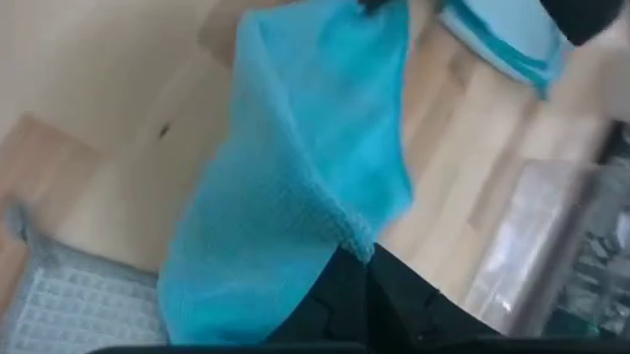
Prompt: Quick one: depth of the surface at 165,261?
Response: 230 millimeters

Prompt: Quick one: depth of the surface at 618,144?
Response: 571 millimeters

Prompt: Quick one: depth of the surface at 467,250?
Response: 425 millimeters

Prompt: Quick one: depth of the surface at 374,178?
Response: 298 millimeters

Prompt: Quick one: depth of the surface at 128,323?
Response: 223 millimeters

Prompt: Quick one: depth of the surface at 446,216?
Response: 389 millimeters

